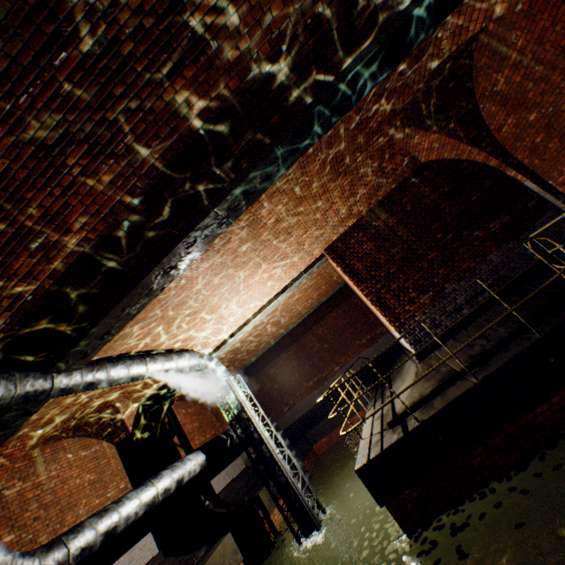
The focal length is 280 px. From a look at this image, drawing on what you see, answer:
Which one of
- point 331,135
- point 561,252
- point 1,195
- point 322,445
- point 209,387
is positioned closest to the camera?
point 1,195

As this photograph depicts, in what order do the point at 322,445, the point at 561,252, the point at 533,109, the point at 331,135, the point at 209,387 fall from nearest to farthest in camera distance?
1. the point at 331,135
2. the point at 533,109
3. the point at 561,252
4. the point at 209,387
5. the point at 322,445

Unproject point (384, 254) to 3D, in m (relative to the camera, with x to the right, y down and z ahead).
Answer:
(2.86, -0.78, 7.92)

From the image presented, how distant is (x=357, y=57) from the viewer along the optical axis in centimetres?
368

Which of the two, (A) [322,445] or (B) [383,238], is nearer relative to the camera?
(B) [383,238]

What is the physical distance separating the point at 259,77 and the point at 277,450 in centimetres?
876

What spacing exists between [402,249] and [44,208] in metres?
7.54

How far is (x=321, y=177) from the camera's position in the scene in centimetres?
601

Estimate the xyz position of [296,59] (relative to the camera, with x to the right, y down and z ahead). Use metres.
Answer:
(0.16, -2.64, 3.35)

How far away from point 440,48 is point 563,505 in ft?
24.6

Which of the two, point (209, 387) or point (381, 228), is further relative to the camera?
point (209, 387)

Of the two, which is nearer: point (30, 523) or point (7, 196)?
point (7, 196)

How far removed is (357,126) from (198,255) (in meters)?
3.75

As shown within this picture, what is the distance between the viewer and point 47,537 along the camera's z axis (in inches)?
262

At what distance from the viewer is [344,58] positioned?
11.9ft

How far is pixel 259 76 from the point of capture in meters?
3.27

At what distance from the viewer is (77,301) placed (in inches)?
163

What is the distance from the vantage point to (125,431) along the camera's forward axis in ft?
30.2

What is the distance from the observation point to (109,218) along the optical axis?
3529 mm

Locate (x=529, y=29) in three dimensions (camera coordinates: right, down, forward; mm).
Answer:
(4217, -4323, 4828)

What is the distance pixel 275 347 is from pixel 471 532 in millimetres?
13318

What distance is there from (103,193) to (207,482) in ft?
39.2

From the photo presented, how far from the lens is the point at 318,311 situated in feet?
55.3
